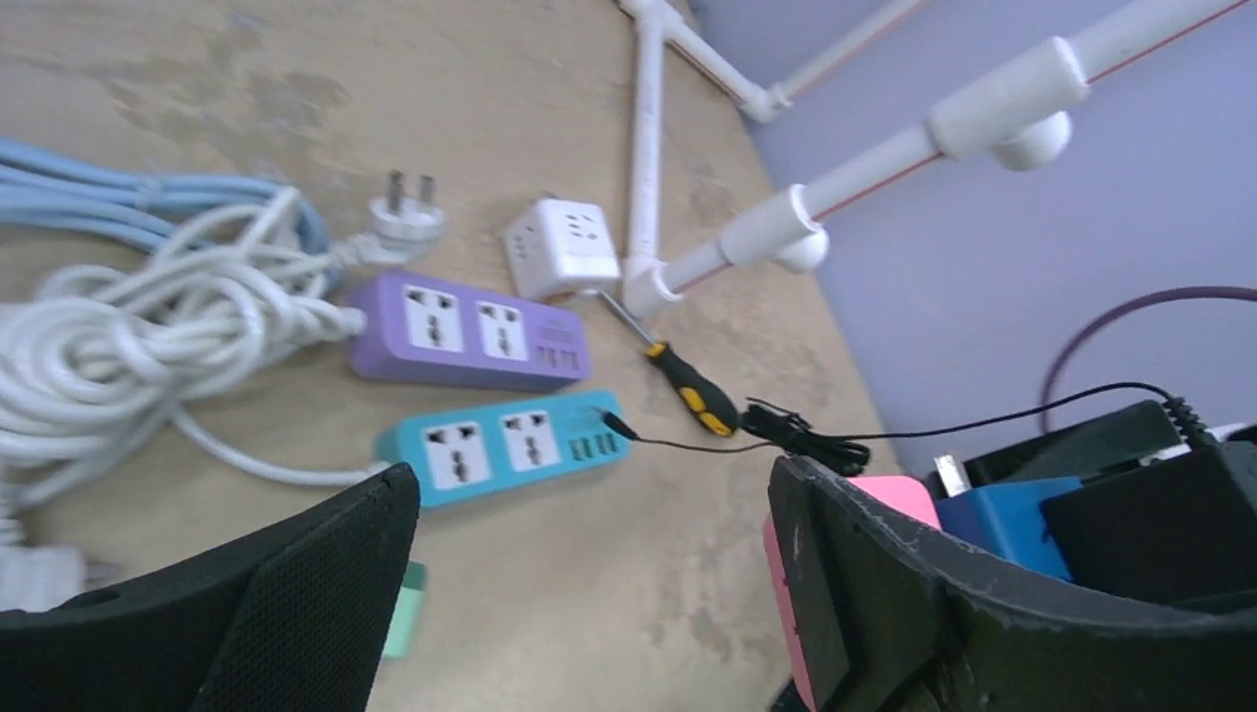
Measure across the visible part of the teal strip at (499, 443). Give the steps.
Actual span ≈ 4.9 cm
Edge pixels: (490, 406), (510, 488)
Span in the image = √((510 − 490)² + (488 − 406)²) = 84 px
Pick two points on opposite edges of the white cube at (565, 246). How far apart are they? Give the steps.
Actual span ≈ 7.3 cm
Edge pixels: (508, 262), (610, 235)
Span in the image = √((610 − 508)² + (262 − 235)²) = 106 px
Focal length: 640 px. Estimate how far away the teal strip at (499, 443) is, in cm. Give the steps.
Distance from the camera = focal length × actual span / span in the image = 640 × 4.9 / 84 = 37.3 cm
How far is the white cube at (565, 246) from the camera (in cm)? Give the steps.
Distance from the camera = focal length × actual span / span in the image = 640 × 7.3 / 106 = 44.1 cm
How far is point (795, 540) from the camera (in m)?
0.135
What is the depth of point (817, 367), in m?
0.706
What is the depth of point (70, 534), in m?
0.253
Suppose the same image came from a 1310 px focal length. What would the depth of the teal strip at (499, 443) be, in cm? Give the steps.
Distance from the camera = focal length × actual span / span in the image = 1310 × 4.9 / 84 = 76.4 cm
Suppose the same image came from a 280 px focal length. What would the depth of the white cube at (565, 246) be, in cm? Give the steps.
Distance from the camera = focal length × actual span / span in the image = 280 × 7.3 / 106 = 19.3 cm
